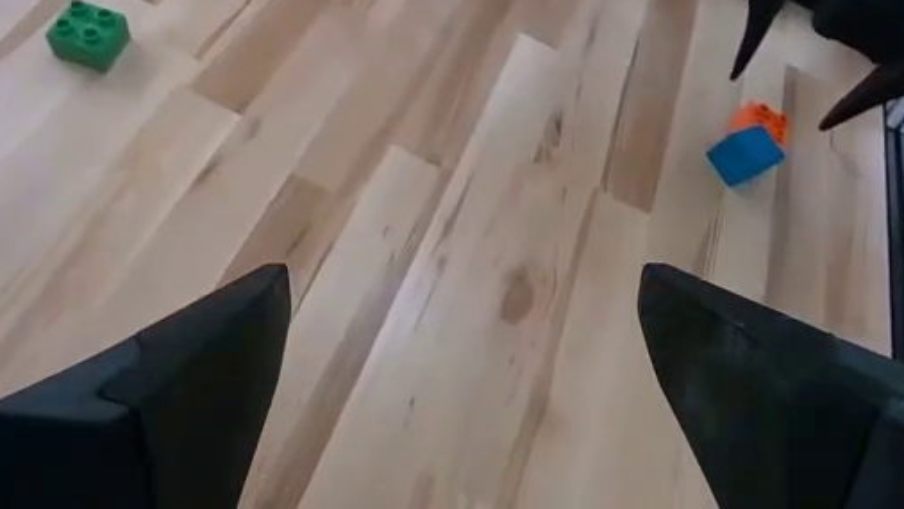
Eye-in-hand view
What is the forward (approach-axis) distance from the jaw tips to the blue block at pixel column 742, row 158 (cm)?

approx. 29.7 centimetres

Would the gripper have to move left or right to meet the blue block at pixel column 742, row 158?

right

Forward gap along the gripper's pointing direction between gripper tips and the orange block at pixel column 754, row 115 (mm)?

approx. 328 millimetres

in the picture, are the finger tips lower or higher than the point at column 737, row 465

higher

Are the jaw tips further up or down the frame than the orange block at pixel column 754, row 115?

down

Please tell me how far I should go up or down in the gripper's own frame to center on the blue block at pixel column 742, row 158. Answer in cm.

down by 6.1 centimetres

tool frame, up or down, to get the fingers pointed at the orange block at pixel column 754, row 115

down

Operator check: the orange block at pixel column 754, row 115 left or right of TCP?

right

